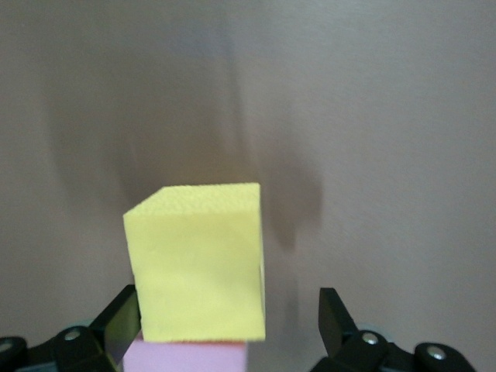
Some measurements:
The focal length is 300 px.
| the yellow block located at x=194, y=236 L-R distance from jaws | 0.5 inches left. |
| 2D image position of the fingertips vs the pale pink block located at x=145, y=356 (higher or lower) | Higher. |
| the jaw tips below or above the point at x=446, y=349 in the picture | Above. |
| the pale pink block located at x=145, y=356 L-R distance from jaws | 1.6 inches left. |
